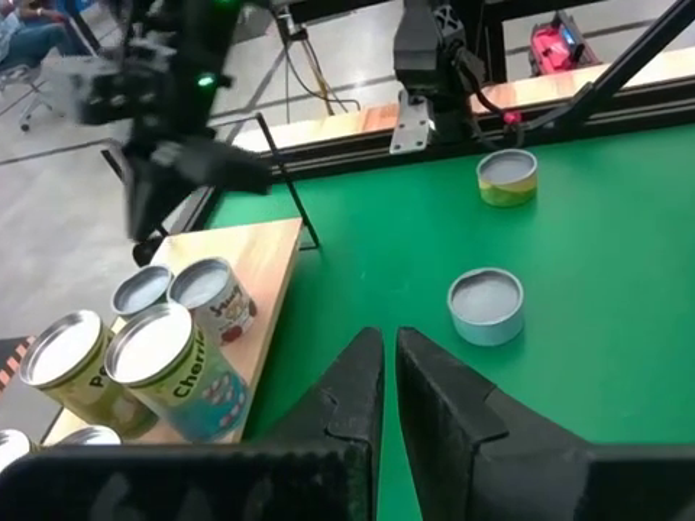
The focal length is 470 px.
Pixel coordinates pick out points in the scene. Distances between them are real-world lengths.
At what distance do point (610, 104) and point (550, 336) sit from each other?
0.349 metres

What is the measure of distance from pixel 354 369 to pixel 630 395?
354 mm

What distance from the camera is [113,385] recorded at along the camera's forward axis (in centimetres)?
36.0

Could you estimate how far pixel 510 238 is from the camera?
49.7 centimetres

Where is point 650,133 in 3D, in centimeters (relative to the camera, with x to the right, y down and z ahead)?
(35.6, -14.9, 54.8)

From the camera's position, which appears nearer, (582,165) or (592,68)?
(582,165)

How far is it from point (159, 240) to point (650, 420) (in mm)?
569

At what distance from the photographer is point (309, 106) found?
3.011 meters

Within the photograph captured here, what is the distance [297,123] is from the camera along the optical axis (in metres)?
0.827

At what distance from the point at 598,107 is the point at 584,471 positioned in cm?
63.1

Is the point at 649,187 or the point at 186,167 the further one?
the point at 649,187

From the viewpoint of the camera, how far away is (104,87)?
288 millimetres

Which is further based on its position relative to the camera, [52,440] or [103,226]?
[103,226]

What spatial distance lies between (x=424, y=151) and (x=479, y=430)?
1.998ft

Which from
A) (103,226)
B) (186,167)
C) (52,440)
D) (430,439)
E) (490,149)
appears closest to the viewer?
(430,439)

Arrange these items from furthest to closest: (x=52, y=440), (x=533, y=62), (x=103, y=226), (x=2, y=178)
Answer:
(x=2, y=178) → (x=103, y=226) → (x=533, y=62) → (x=52, y=440)

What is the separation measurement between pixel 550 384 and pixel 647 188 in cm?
25.8

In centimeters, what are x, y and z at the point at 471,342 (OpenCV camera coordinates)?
(11.1, 7.3, 42.1)

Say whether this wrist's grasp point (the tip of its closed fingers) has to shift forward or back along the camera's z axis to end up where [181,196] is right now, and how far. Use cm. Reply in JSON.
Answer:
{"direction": "forward", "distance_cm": 25.3}

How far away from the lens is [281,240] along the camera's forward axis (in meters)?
0.534

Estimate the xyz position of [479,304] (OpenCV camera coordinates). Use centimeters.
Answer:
(11.8, 4.0, 42.0)

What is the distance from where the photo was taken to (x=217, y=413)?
1.172 ft

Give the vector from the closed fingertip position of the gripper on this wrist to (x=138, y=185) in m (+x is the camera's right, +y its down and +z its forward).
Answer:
(-0.169, -0.077, 0.247)

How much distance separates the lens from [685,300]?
0.390 m

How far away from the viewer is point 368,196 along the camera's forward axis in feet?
2.047

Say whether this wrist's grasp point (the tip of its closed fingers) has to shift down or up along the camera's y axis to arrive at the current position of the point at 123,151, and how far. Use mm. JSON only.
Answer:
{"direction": "up", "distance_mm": 103}

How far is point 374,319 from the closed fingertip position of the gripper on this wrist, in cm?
36.8
